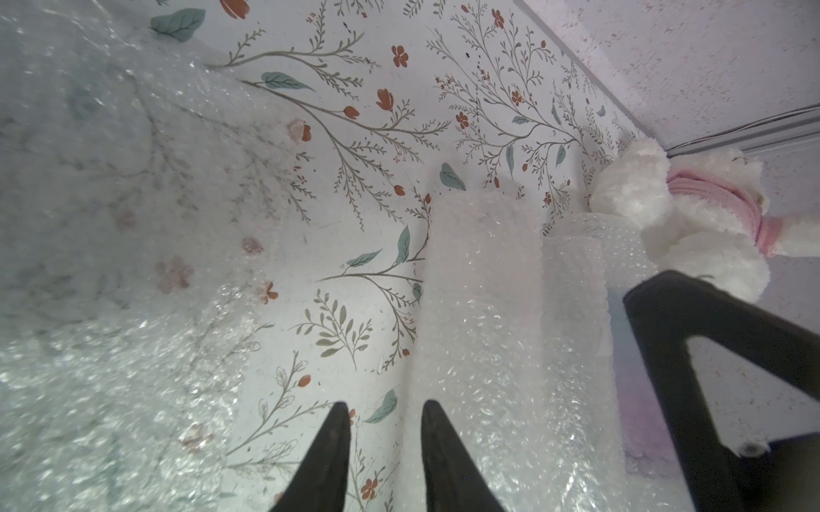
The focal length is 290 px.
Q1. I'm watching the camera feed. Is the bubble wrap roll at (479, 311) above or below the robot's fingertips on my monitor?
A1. above

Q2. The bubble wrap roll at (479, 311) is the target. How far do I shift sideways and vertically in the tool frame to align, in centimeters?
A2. right 5.7 cm / down 2.5 cm

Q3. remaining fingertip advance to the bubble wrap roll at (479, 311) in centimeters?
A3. ~8.5 cm

